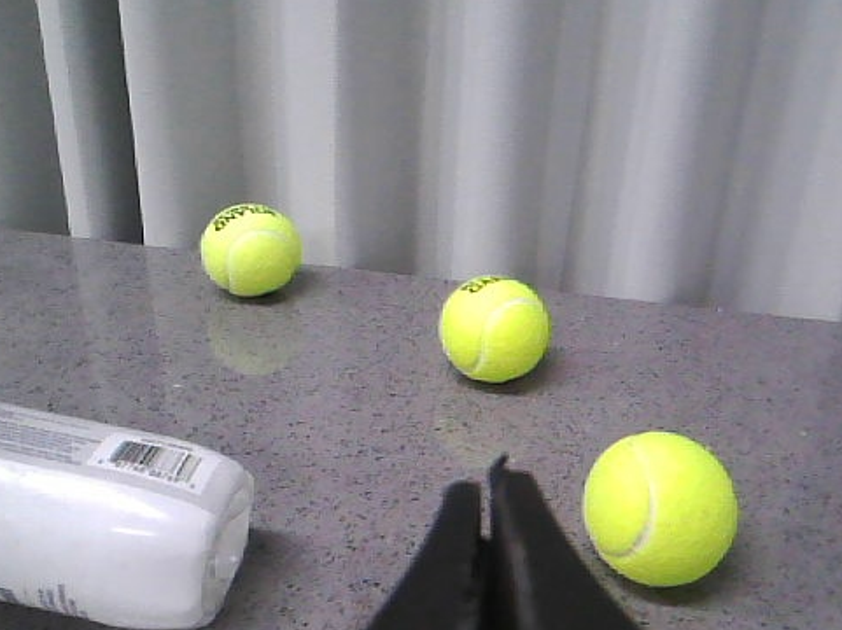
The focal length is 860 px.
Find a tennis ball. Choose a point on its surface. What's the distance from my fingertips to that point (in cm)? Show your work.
Where the fingertips would meet: at (497, 541), depth ≈ 11.7 cm
Tennis ball: at (659, 492), depth ≈ 35.6 cm
Forward = object depth - fingertip depth = 35.6 - 11.7 = 23.9 cm
Right of the fingertips ≈ 7.3 cm
Down from the fingertips ≈ 4.5 cm
Straight-line distance = sqrt(forward^2 + right^2 + down^2) = sqrt(23.9^2 + 7.3^2 + 4.5^2) = 25.4 cm
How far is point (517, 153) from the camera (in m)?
0.638
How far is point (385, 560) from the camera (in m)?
0.386
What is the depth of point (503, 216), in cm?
65.9
